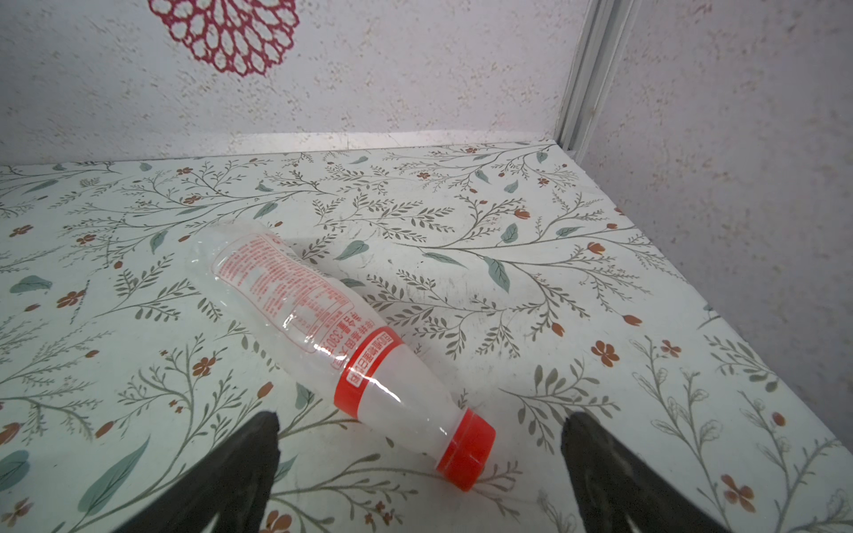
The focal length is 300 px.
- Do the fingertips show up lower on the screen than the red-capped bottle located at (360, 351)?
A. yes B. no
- A. yes
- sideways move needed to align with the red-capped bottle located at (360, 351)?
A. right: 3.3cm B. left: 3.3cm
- B. left: 3.3cm
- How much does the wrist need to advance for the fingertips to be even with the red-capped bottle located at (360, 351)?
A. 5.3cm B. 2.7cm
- A. 5.3cm
